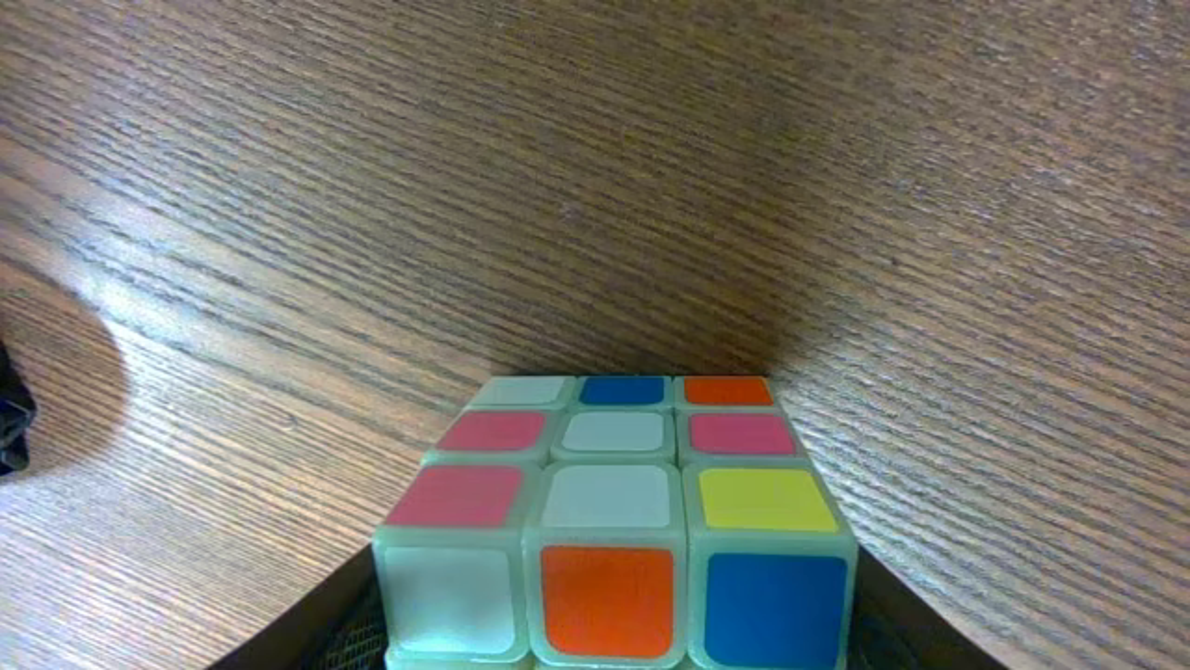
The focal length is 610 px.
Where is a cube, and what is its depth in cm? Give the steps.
Location: (605, 529)
Edge pixels: (527, 565), (685, 565)
Size in the image = 685 - 527 = 158 px
Physical size ≈ 1.9 cm
Distance = focal length × physical size / size in the image = 610 × 1.9 / 158 = 7.3 cm
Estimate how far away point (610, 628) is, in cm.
7.2
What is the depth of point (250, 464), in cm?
14.1
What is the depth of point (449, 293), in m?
0.12
